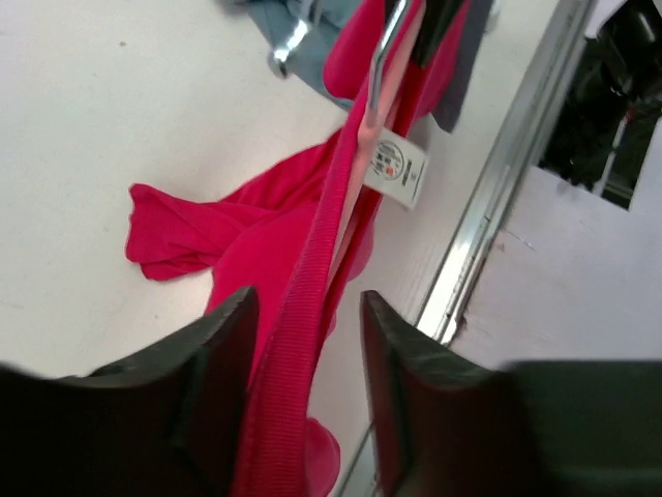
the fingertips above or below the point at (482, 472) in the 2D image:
above
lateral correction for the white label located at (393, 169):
right
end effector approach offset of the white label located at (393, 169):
4.9 centimetres
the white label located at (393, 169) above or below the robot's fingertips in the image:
above
